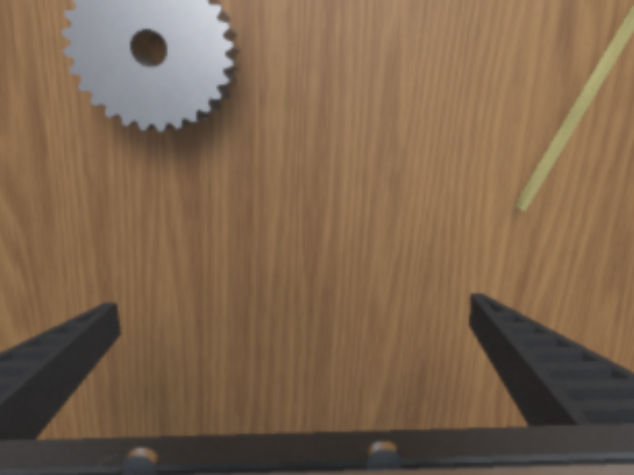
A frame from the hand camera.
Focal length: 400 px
range to the driver bit seen at [581, 106] from gripper tips:
12.3 cm
the gear seen at [127, 42] left-right relation to gripper:
left
axial distance tip to the gear seen at [127, 42]:
2.1 cm
the spot at pixel [133, 217] L/R of the gripper:
left
